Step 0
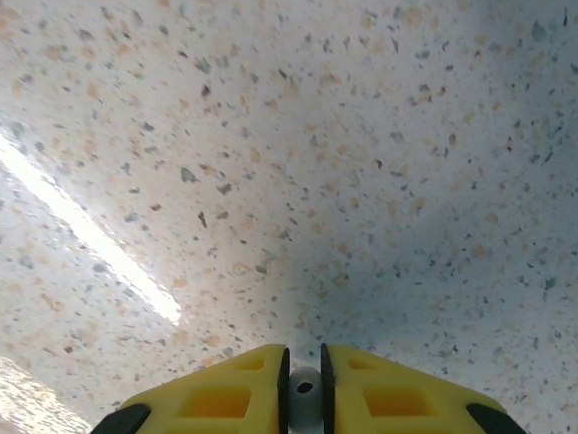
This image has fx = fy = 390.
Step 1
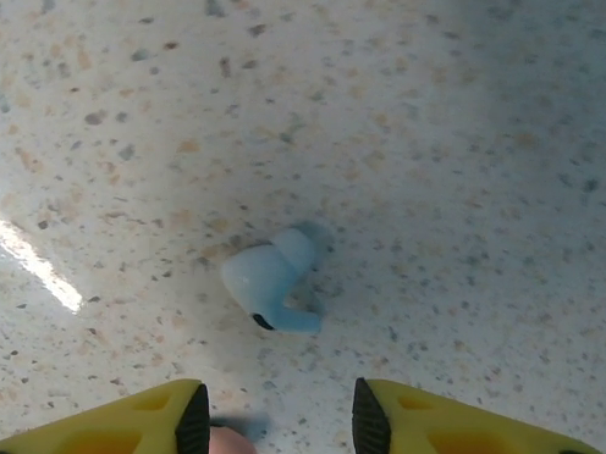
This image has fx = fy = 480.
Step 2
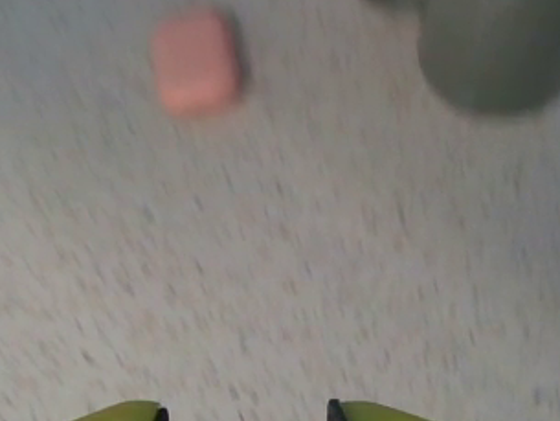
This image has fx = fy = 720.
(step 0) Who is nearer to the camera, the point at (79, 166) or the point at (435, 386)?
the point at (435, 386)
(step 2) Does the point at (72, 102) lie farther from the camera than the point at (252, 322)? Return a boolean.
true
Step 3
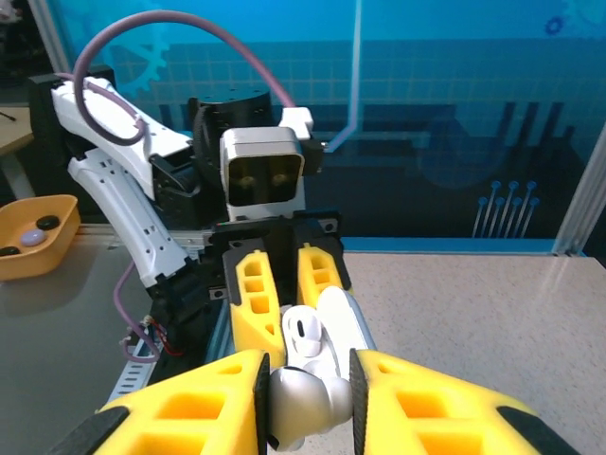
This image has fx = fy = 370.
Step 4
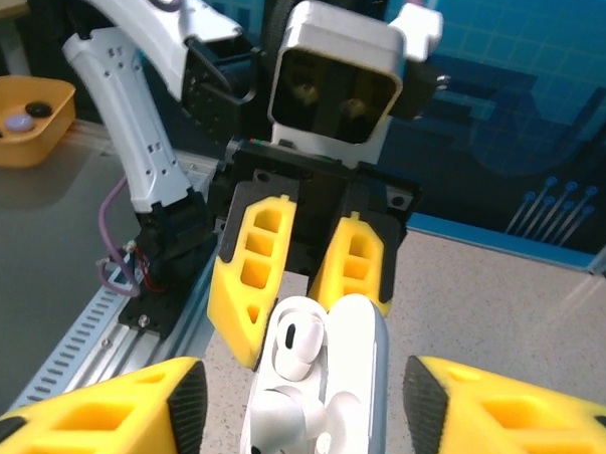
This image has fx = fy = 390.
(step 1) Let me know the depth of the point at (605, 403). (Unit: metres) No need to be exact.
0.17 metres
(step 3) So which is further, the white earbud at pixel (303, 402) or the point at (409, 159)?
the point at (409, 159)
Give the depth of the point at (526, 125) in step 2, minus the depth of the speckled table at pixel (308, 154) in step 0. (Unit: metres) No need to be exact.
0.26 metres
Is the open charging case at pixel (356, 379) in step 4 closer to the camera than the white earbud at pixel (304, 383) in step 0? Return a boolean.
false
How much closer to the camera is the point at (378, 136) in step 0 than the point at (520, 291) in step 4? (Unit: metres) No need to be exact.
0.57 metres
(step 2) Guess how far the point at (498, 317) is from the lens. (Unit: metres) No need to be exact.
0.32 metres
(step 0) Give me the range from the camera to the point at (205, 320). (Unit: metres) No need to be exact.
0.11 metres
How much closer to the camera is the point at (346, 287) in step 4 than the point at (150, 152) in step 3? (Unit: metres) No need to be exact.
0.23 metres
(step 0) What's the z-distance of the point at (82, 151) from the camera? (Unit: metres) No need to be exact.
0.10 metres
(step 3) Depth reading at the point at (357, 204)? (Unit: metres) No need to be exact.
0.82 metres
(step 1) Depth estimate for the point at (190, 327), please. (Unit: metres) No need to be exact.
0.12 metres
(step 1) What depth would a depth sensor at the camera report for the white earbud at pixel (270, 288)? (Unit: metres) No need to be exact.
0.12 metres
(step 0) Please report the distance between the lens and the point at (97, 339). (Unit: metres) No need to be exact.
0.11 metres
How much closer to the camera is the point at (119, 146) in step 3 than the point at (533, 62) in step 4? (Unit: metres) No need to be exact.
0.20 metres
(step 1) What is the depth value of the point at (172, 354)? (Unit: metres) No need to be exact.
0.12 metres
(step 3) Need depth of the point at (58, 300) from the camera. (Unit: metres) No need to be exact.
0.69 metres
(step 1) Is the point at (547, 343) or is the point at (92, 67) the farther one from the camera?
the point at (547, 343)
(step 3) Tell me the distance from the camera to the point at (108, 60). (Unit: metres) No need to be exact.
0.68 metres
